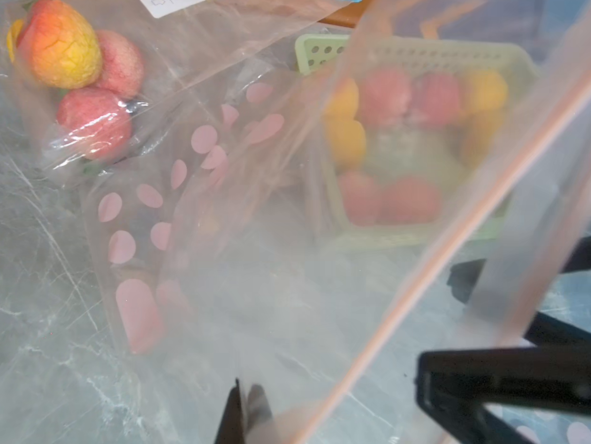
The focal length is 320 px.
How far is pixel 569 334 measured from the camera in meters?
0.142

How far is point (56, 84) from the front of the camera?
0.247 metres

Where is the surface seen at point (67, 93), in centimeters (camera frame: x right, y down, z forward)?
(-20.4, -10.8, 25.9)

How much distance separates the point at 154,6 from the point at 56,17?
3.02 inches

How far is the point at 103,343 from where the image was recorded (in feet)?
0.834

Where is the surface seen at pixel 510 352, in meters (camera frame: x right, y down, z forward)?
(0.049, 0.028, 0.083)

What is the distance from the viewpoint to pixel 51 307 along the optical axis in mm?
250

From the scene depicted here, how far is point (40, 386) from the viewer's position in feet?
0.754

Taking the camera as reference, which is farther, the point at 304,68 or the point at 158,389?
the point at 304,68

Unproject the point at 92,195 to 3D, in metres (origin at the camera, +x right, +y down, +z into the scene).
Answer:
(-0.204, -0.025, 0.295)

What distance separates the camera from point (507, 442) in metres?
0.084

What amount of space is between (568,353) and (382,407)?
0.870 feet

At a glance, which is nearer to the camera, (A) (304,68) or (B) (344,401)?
(B) (344,401)

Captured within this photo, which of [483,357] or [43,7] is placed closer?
[483,357]

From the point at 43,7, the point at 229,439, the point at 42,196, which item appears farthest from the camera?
the point at 42,196

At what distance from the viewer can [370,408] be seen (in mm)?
304

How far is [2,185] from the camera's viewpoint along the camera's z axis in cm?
27.2

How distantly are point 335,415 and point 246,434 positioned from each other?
0.251 m

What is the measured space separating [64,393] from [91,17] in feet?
1.007

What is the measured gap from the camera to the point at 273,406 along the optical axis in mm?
283

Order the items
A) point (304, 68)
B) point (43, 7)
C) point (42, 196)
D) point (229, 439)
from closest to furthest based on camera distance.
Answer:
point (229, 439), point (43, 7), point (42, 196), point (304, 68)

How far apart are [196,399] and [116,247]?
148 millimetres

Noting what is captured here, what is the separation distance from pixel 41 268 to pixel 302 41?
329 millimetres
